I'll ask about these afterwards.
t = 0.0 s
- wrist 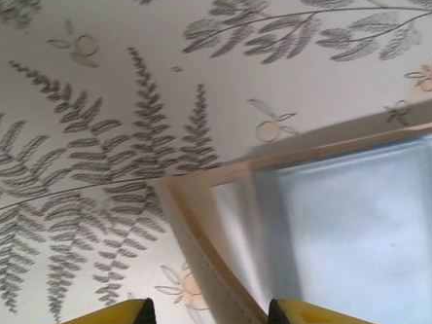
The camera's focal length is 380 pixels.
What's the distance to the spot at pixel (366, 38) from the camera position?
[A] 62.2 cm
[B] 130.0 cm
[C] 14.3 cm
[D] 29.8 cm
[C]
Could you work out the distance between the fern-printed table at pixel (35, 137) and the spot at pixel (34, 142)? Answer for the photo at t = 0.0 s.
0.2 cm
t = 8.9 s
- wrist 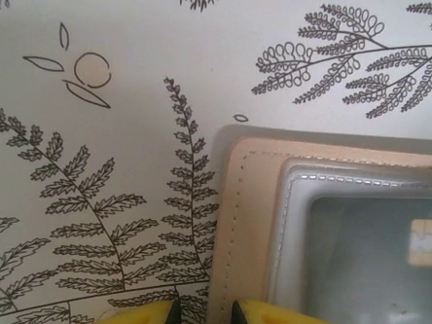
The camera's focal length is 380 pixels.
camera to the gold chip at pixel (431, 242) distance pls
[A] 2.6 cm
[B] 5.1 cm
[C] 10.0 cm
[C]
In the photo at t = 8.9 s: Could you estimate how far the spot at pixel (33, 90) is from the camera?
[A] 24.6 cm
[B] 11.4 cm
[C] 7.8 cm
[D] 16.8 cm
[C]
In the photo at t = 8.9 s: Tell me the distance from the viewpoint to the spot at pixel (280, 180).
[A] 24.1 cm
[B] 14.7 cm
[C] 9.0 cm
[C]
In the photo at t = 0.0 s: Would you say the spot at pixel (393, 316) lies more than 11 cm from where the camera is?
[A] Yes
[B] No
[A]
